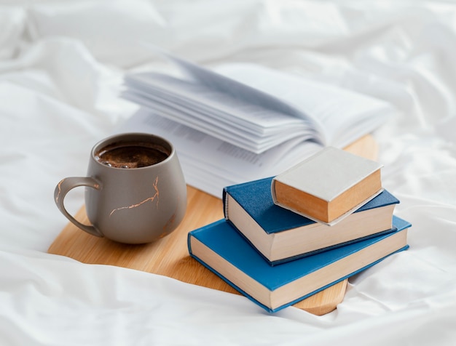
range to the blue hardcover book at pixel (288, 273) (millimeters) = 794
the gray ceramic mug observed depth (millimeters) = 835
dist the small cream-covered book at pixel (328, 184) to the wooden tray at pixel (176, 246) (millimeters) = 176
